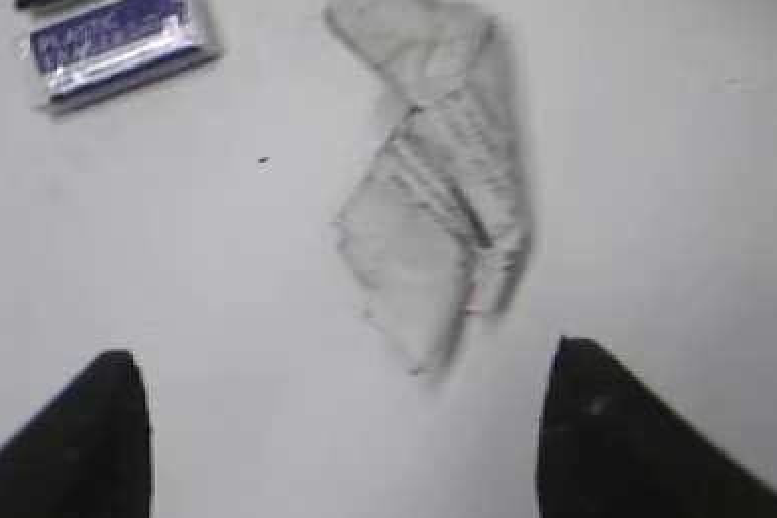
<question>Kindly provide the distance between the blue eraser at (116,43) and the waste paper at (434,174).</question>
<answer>roughly 88 millimeters</answer>
